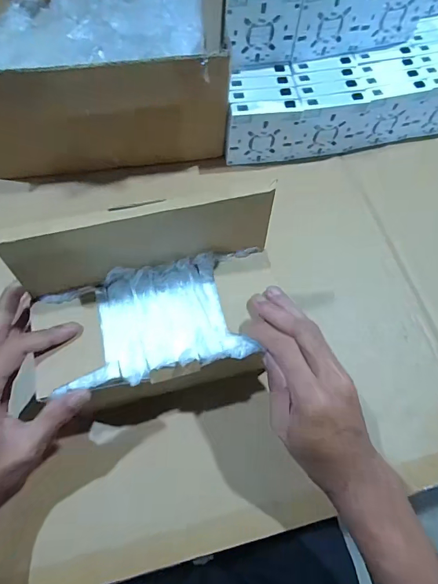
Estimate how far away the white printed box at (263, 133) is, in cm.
49.6
